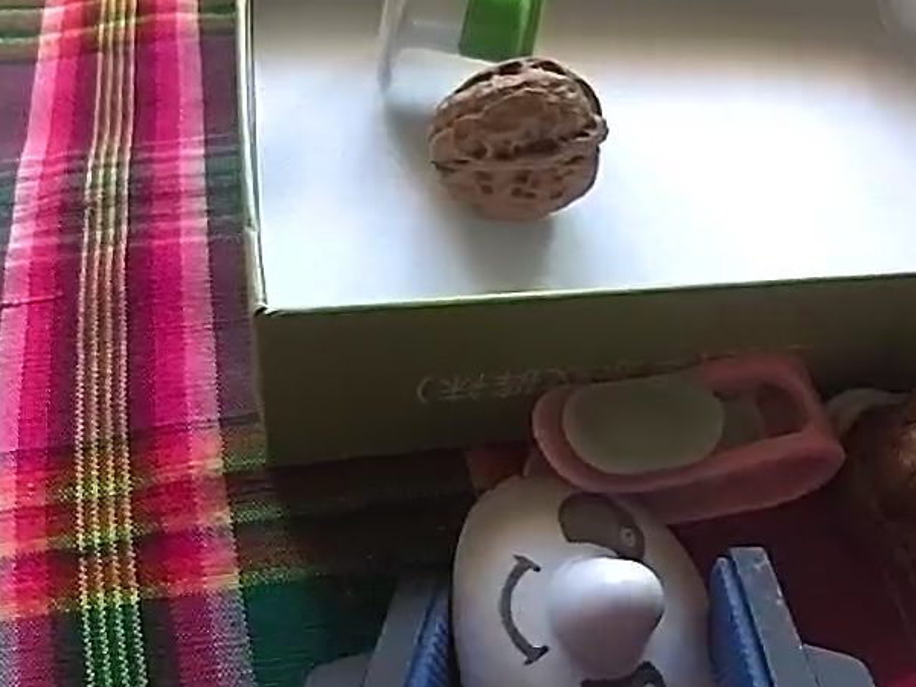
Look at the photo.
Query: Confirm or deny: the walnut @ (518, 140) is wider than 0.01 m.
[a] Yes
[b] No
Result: a
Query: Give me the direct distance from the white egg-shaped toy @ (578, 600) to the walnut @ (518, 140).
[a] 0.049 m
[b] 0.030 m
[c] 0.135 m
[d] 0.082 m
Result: d
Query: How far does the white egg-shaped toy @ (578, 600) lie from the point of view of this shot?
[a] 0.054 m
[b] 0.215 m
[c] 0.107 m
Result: c
